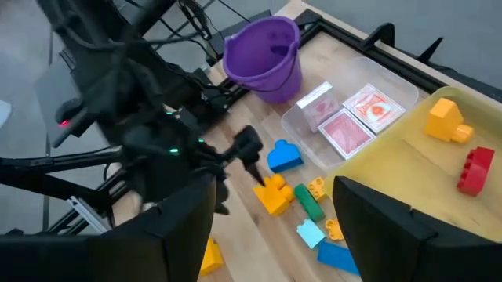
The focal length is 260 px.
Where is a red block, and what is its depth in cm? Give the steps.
Pixel: (474, 169)
Edge pixels: (467, 194), (483, 147)
Apparent size = √((483 - 467)² + (194 - 147)²) = 50 px
Actual size ≈ 7.1 cm
Distance = focal length · actual size / apparent size = 260 · 7.1 / 50 = 36.9 cm
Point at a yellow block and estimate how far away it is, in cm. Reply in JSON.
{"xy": [447, 121], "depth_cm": 37.8}
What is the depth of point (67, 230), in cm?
70.4
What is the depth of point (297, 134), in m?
0.526
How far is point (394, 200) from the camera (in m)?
0.080
